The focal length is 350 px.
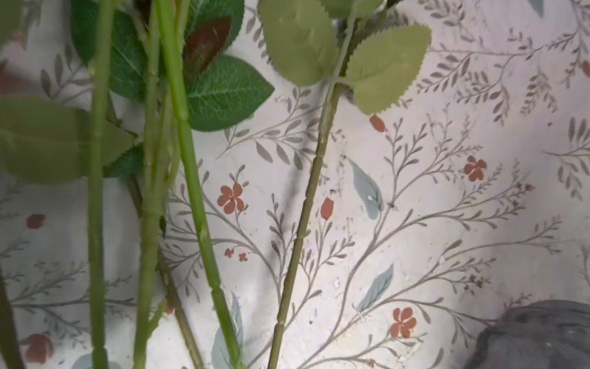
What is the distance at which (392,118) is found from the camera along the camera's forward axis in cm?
19.4

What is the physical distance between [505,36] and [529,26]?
0.066ft

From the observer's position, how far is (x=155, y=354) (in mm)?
137

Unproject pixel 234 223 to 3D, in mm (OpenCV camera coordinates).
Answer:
(-28, 17, 157)

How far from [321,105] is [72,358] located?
15.3 cm

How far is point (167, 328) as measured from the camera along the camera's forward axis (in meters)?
0.14

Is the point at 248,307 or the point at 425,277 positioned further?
the point at 425,277

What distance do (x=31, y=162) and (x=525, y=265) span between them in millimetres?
246

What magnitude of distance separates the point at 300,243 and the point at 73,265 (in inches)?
3.75

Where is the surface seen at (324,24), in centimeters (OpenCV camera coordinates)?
(1.2, -6.6, 16.7)

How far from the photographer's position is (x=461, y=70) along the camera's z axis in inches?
8.42

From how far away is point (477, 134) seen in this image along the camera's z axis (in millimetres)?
213

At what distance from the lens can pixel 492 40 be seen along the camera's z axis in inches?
8.84

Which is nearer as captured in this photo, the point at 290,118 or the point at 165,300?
the point at 165,300

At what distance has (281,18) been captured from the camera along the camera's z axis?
0.559ft

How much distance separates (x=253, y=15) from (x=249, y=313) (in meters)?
0.13

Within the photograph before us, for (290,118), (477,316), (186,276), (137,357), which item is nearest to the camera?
(137,357)

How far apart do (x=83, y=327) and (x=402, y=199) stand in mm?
161

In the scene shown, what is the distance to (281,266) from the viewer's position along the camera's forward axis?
0.532 ft

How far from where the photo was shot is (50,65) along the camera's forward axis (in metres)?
0.14

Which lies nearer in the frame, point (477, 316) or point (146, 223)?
point (146, 223)

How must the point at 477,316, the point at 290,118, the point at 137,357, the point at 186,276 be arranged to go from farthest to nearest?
the point at 477,316, the point at 290,118, the point at 186,276, the point at 137,357

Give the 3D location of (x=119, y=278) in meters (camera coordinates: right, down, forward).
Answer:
(-0.073, 0.037, 0.136)
